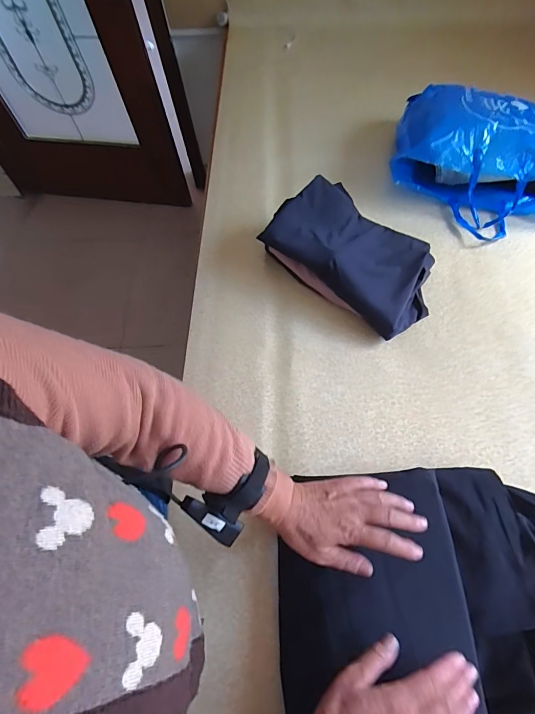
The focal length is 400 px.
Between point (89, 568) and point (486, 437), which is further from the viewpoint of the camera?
point (486, 437)

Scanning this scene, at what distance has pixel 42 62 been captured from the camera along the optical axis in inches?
57.76

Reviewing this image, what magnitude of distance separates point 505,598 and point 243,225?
78.7 cm

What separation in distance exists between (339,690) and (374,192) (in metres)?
0.916

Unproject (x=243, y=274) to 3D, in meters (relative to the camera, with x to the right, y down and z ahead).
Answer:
(-0.048, -0.172, 0.815)

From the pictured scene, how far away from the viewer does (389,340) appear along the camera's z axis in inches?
28.35

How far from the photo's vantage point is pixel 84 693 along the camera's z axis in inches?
7.01

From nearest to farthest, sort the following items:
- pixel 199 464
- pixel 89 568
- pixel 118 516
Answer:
pixel 89 568 < pixel 118 516 < pixel 199 464

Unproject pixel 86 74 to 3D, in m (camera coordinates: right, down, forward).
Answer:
(-0.663, -1.041, 1.452)

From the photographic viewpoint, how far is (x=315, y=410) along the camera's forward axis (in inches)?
26.29

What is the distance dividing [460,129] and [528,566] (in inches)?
32.01

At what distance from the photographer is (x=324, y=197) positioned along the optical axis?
0.760 metres

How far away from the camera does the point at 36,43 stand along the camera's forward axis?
4.677 feet

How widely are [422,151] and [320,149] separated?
0.268 m

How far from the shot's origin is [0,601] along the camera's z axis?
0.527 feet

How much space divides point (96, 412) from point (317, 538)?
0.293 meters

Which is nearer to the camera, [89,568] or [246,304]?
[89,568]

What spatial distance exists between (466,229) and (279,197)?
0.444 metres

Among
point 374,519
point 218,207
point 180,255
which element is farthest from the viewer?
point 180,255

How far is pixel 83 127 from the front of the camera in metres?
1.688

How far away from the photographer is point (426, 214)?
889mm

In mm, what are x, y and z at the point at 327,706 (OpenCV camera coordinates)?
(59, 335, 396)

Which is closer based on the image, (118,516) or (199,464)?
(118,516)
